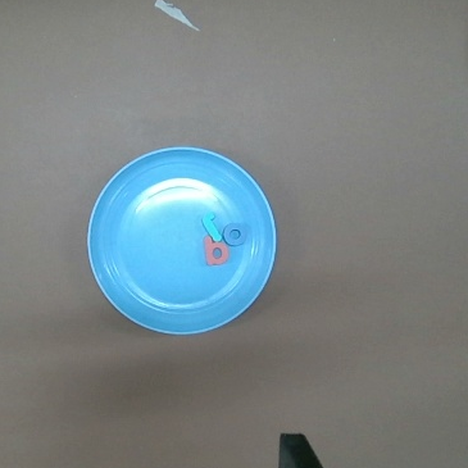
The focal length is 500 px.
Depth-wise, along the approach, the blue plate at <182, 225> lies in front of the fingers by 380 mm.
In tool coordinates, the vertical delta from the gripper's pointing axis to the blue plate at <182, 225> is 64 mm up.
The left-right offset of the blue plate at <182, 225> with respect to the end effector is 28 mm right.
